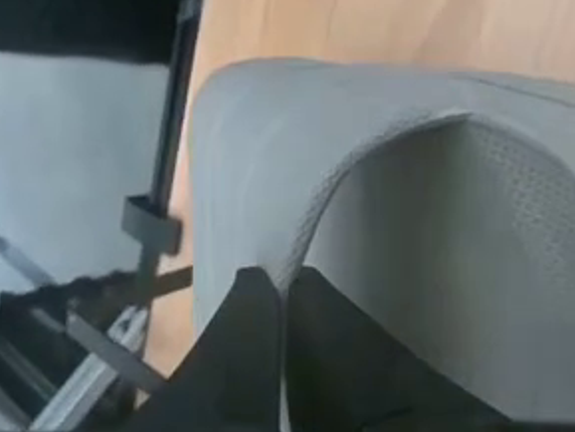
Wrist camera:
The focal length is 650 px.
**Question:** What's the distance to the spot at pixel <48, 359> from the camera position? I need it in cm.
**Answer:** 57.1 centimeters or so.

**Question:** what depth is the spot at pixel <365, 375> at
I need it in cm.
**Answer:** Close to 7.1 centimeters.

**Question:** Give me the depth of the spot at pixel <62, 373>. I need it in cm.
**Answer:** Approximately 55.5 centimeters.

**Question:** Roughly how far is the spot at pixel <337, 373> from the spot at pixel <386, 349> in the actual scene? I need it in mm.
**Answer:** Around 8 millimeters.

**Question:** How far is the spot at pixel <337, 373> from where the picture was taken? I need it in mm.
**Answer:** The camera is 73 millimeters from the spot at pixel <337, 373>.

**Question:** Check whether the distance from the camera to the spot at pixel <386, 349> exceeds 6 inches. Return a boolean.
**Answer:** False

